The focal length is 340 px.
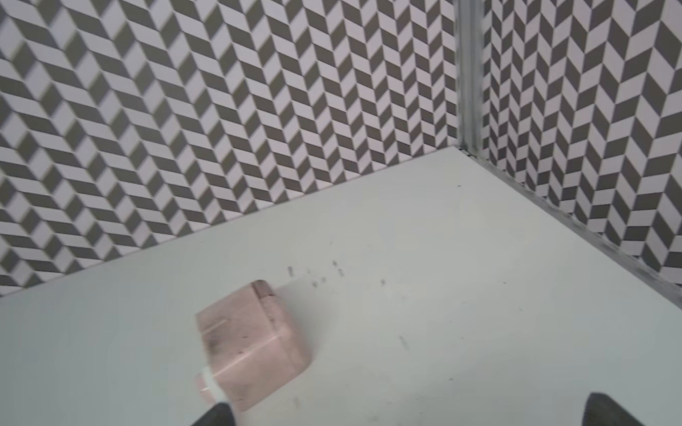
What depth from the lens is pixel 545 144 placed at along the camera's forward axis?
1.414 feet

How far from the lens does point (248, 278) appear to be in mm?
411

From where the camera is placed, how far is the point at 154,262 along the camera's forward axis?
0.489 m

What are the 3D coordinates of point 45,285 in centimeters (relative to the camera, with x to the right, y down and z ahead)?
(-37.1, 9.1, 50.5)

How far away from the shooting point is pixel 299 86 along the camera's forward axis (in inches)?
20.05

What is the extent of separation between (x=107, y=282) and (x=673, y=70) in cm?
65.0

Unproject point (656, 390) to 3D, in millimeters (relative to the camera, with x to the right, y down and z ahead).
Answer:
(222, 117, 197)

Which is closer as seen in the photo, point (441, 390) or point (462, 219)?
point (441, 390)

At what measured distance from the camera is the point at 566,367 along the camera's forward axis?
229mm

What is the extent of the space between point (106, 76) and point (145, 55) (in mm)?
51

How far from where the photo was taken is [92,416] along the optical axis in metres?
0.315

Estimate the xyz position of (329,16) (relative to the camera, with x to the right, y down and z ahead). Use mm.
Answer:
(-8, -247, 478)

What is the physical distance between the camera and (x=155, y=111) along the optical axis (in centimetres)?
49.2

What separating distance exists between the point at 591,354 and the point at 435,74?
0.439 meters

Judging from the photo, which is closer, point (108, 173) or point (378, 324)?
point (378, 324)

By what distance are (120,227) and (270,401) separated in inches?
15.20

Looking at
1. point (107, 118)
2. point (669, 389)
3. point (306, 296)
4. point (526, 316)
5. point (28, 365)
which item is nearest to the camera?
point (669, 389)

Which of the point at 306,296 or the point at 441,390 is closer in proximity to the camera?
the point at 441,390

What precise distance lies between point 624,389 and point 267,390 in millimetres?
269

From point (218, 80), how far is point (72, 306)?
31.1 centimetres

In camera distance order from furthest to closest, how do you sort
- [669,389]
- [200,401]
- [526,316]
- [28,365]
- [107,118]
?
[107,118] → [28,365] → [200,401] → [526,316] → [669,389]

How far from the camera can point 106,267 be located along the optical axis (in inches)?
20.01

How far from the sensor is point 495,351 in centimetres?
25.6
